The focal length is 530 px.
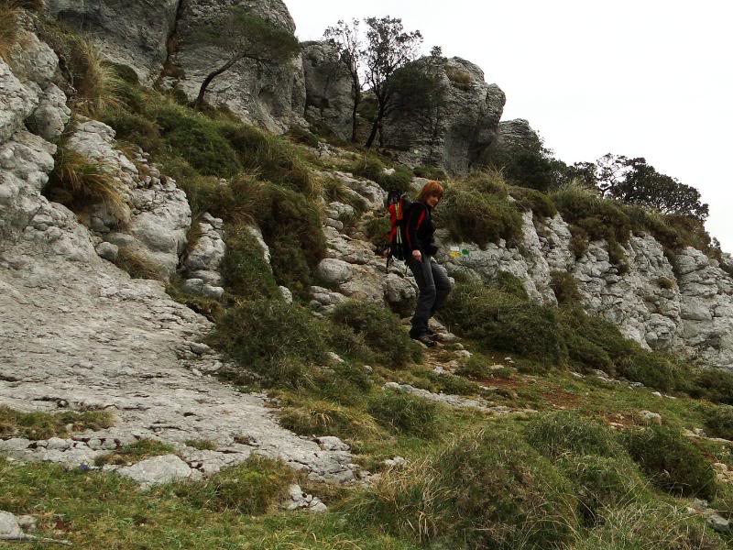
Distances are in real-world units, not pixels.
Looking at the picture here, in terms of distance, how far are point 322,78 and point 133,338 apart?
28790 millimetres

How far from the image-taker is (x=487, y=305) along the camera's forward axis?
11.1 metres

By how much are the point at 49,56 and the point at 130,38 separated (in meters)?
16.8

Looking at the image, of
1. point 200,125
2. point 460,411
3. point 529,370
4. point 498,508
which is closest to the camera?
point 498,508

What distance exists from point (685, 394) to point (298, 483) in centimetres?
999

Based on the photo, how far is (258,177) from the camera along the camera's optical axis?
1235cm

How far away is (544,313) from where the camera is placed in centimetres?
1073

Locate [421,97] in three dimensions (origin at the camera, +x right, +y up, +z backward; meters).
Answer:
(3.32, 10.80, -32.56)

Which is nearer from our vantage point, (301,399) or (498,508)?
(498,508)

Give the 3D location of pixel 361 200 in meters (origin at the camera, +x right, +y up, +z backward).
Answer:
(-0.14, 2.11, -15.13)

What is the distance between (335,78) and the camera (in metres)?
32.0

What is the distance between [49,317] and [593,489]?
5311 millimetres

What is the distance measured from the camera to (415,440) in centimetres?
486

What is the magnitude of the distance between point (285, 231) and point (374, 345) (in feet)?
11.5

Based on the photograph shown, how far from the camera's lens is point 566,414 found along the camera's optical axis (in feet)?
15.5

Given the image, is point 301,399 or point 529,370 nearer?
point 301,399

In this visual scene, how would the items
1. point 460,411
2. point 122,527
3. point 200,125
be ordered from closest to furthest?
point 122,527 → point 460,411 → point 200,125

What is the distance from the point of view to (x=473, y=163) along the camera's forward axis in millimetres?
36469

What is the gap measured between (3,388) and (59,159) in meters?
4.57

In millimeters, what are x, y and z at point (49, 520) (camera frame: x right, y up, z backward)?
(-1509, -1168, -2547)

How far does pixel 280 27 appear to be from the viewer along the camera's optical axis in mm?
26406

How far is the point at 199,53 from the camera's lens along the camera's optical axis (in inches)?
998

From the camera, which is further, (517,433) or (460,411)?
(460,411)
